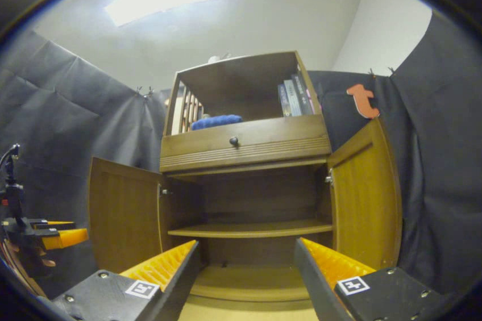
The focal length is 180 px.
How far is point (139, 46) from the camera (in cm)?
170.0
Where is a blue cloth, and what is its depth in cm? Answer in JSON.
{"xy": [220, 120], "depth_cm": 63.6}
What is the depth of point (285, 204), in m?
0.844
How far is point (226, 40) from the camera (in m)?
1.912
